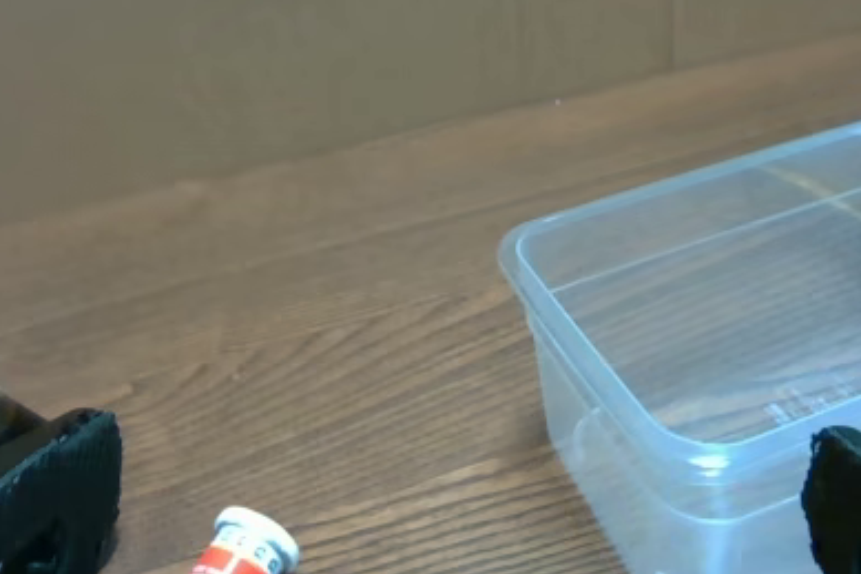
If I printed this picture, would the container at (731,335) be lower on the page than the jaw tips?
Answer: No.
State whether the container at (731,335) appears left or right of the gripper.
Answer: Right.
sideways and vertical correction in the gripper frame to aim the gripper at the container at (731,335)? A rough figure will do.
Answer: Right: 0.13m and down: 0.14m.
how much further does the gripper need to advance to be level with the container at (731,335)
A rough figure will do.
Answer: Roughly 0.22m.
